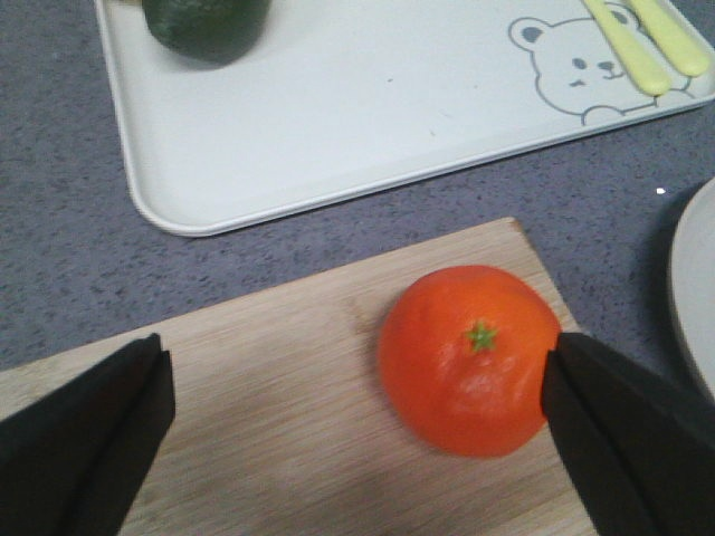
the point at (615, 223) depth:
0.309 metres.
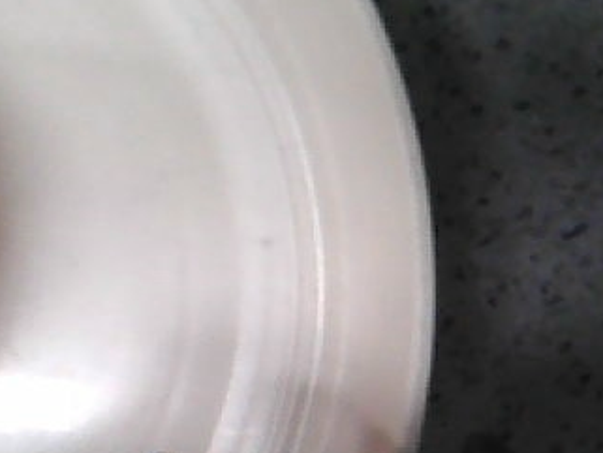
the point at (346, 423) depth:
0.140 metres.
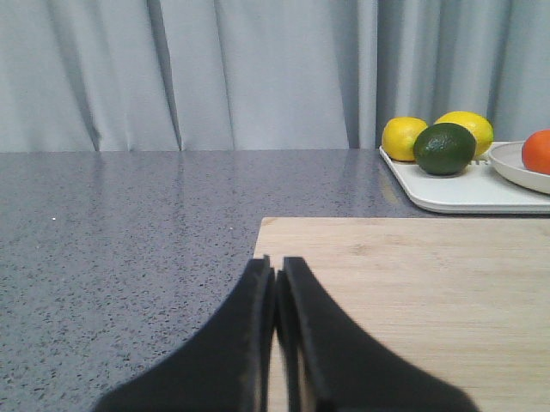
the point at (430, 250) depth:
0.319 metres.
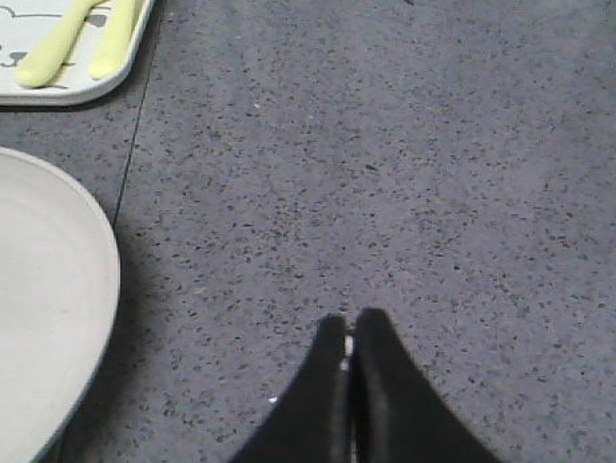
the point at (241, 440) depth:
0.243 metres.
